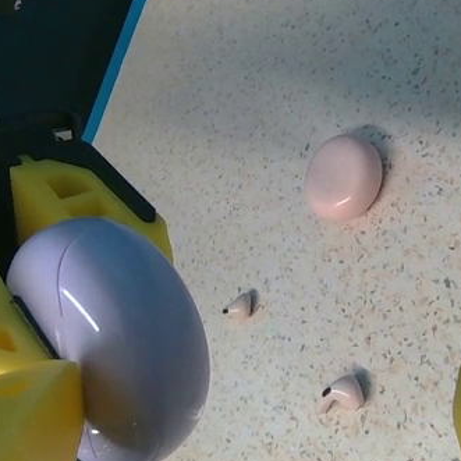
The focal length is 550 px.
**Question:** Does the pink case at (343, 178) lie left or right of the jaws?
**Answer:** Right.

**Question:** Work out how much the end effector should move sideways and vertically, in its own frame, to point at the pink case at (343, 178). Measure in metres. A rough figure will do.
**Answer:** Right by 0.04 m, then down by 0.05 m.

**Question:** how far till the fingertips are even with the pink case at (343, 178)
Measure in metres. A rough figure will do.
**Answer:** 0.20 m.

